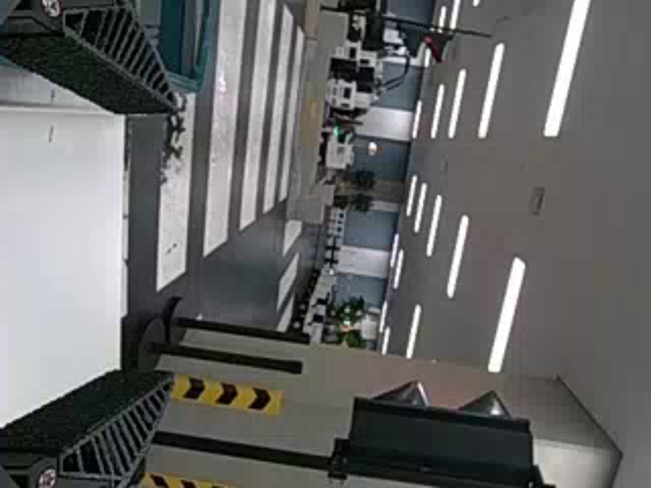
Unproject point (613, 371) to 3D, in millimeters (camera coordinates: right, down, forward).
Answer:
(1707, 755, 2533)

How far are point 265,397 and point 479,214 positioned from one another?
4.28 m

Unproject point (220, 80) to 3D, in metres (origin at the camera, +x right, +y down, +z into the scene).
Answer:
(-0.723, -1.138, 3.075)

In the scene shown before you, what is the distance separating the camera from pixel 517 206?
447.7 cm

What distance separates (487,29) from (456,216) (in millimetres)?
2969

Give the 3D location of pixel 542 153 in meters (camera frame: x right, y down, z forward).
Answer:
(2.038, -0.853, 4.052)

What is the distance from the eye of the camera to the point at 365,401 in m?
1.76

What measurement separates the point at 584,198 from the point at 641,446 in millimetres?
1696

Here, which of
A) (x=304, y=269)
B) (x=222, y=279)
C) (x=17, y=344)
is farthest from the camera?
(x=304, y=269)

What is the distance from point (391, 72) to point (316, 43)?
7.87 m

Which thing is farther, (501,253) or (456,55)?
(456,55)

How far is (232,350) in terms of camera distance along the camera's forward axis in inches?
124.72

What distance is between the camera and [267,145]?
4.75m

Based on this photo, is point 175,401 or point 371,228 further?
point 371,228

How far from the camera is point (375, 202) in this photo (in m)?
14.47

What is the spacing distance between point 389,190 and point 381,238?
5.358 ft

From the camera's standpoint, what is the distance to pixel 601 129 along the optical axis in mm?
3056

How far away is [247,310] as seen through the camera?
197.98 inches

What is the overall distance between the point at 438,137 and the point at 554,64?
224.18 inches

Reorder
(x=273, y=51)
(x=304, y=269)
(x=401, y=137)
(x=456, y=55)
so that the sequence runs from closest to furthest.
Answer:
(x=273, y=51)
(x=456, y=55)
(x=304, y=269)
(x=401, y=137)

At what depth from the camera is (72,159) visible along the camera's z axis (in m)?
0.50

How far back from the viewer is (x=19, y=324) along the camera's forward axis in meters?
0.46

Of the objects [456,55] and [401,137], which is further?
[401,137]
